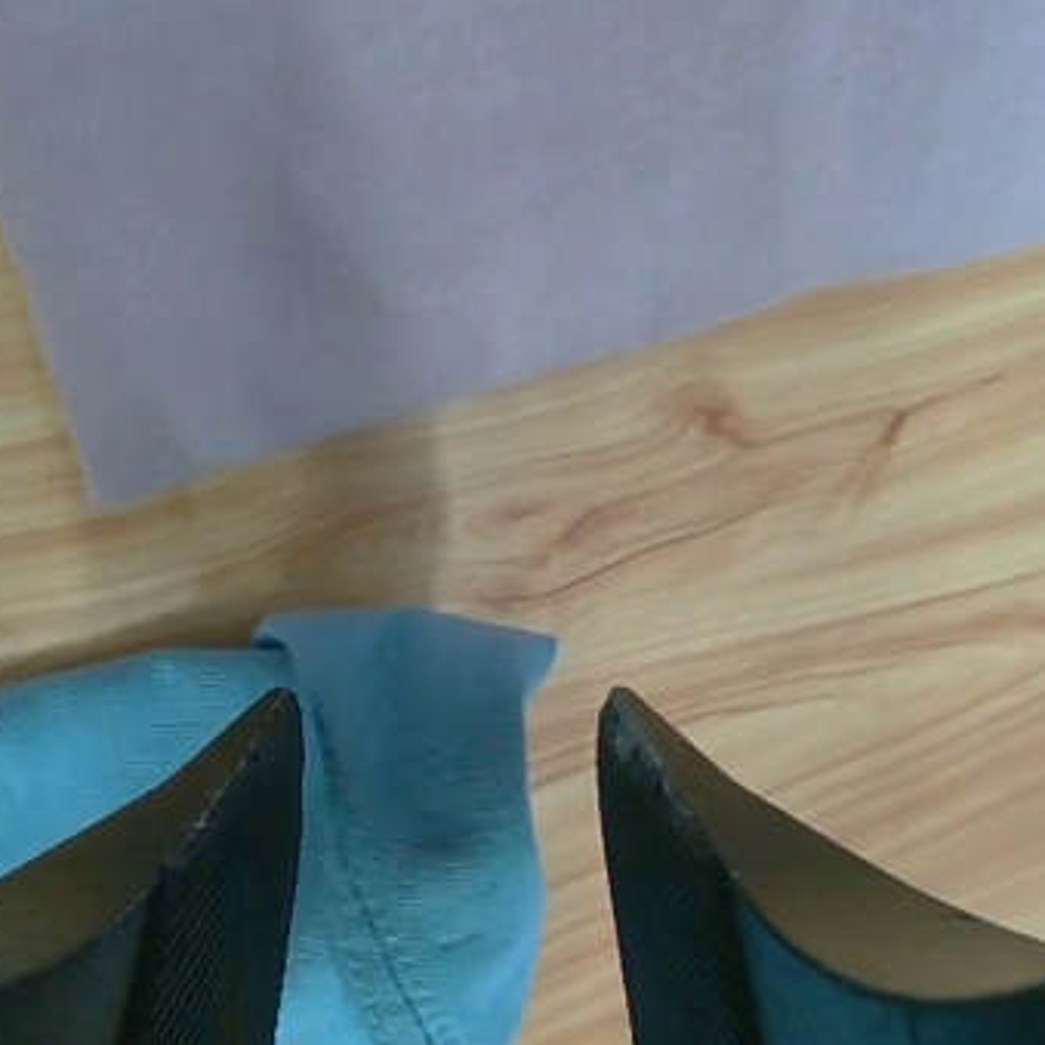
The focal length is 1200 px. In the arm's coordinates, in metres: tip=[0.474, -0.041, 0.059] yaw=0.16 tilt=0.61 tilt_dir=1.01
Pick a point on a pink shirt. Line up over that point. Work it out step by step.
Pink shirt: pixel (565, 103)
Spot straight below the gripper: (359, 617)
Error right in the image ≈ 0.021 m
Error up in the image ≈ 0.071 m
Image right, in the arm's axes = (cos(yaw), sin(yaw)) = (cos(0.16), sin(0.16)) = (0.987, 0.159)
Image up, in the arm's axes = (-sin(yaw), cos(yaw)) = (-0.159, 0.987)
Move = error right × image right + error up × image up = 0.021 × (0.987, 0.159) + 0.071 × (-0.159, 0.987) = (0.009, 0.073) m
Goal = tip + move = (0.474, -0.041) + (0.009, 0.073) = (0.483, 0.032) m
Distance to move = √(0.009² + 0.073²) = 0.074 m
Lined up before moving (within 0.02 m)? 0.074 ≥ 0.02, so no
